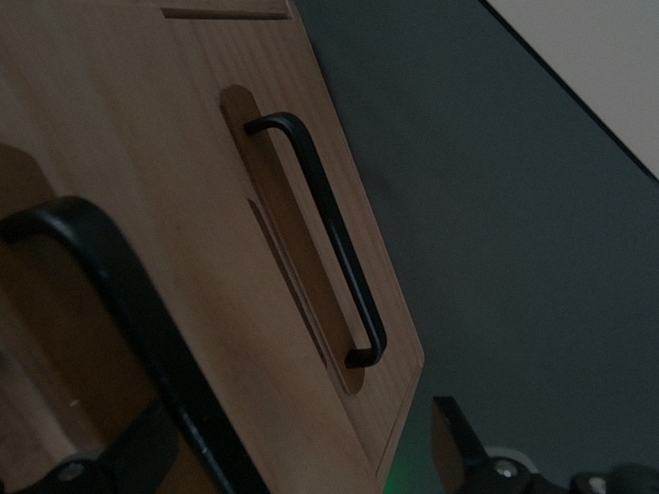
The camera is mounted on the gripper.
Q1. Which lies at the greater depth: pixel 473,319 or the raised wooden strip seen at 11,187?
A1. Pixel 473,319

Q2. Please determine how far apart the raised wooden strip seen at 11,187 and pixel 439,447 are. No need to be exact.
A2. About 14 cm

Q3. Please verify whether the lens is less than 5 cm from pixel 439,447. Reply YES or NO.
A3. NO

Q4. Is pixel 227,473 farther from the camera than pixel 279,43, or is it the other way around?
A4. Pixel 279,43

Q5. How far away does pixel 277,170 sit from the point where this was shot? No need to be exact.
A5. About 26 cm

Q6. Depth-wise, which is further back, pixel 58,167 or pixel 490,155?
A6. Pixel 490,155

